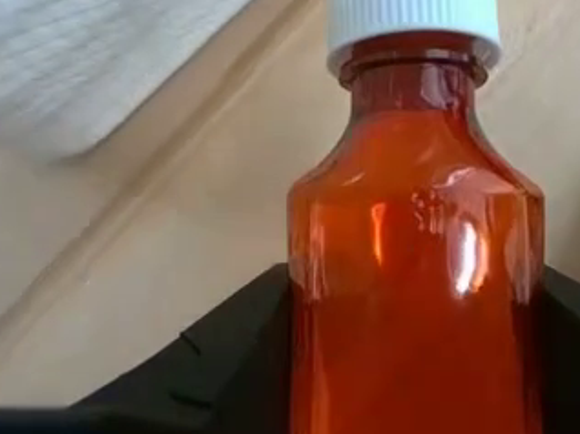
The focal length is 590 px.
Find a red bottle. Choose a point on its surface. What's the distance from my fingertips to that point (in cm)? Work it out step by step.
Where the fingertips would meet: at (412, 284), depth ≈ 11.0 cm
Red bottle: at (411, 303), depth ≈ 8.1 cm
Ahead = object depth - fingertip depth = 8.1 - 11.0 = -2.9 cm
Right of the fingertips ≈ -0.3 cm
Down from the fingertips ≈ -0.2 cm
Total distance = sqrt(ahead^2 + right^2 + down^2) = sqrt((-2.9)^2 + (-0.3)^2 + (-0.2)^2) = 2.9 cm
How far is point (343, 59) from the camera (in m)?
0.10
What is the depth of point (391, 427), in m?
0.08
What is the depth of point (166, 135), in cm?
17.4
